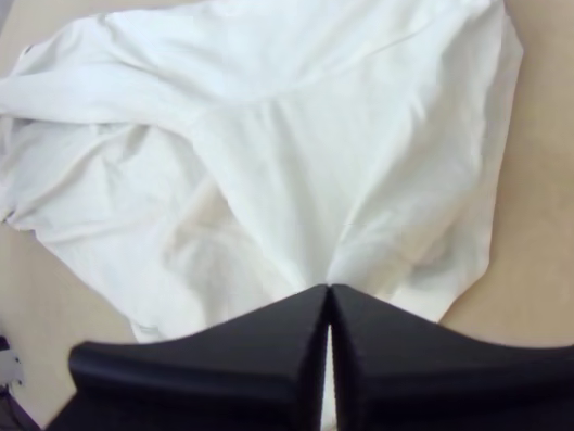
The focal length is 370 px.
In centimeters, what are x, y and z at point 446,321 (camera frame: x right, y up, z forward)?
(9.5, -6.6, 20.6)

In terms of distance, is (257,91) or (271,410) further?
(257,91)

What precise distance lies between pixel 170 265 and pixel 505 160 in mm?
249

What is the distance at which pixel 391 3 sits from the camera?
0.681 feet

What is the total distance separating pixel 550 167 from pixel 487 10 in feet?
0.344

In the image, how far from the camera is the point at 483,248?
195mm

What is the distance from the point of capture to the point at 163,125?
10.99 inches

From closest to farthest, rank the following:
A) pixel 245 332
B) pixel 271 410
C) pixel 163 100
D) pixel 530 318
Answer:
pixel 271 410, pixel 245 332, pixel 530 318, pixel 163 100

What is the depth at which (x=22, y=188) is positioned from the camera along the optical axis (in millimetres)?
400

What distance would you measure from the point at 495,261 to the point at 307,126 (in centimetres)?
14.3

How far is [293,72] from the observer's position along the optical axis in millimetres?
238

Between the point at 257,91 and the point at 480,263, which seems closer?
the point at 480,263

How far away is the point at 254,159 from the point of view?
23.1 centimetres

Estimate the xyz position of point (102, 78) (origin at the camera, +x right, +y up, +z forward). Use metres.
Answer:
(-0.179, 0.125, 0.307)

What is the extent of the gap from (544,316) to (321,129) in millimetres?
185

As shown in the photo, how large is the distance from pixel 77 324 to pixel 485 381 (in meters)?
0.408

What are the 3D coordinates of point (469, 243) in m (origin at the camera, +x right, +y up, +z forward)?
(0.104, -0.017, 0.195)

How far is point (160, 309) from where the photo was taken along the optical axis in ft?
0.932

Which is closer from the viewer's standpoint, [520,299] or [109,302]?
[520,299]

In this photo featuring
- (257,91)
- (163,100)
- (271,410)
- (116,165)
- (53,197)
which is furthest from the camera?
(53,197)

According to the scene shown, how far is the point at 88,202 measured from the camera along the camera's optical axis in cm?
33.4

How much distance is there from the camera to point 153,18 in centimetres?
29.6

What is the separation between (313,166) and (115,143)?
19.8cm
